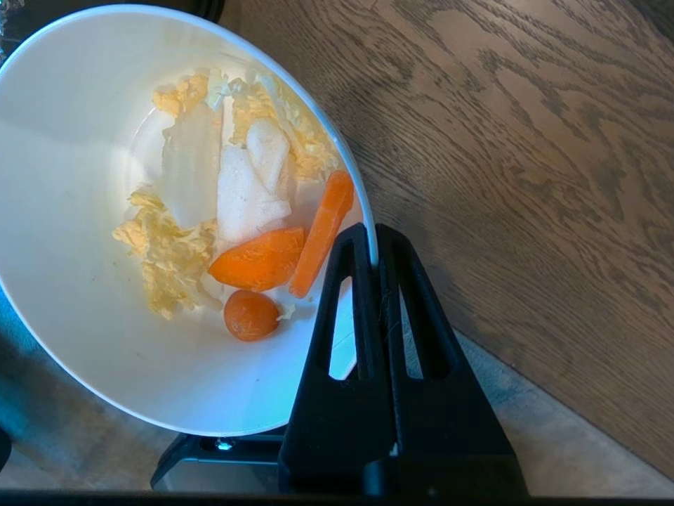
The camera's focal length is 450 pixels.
Operator: Could you check if the spot at <605, 390> is closer to the camera than 1700 millimeters? (yes/no)
Robot: Yes.
Operator: Could you check if the scraps @ <235, 204> is closer to the camera than 300 millimeters? (yes/no)
Robot: Yes.
Operator: Could you check if the spot at <152, 359> is closer to the camera than 200 millimeters? (yes/no)
Robot: Yes.
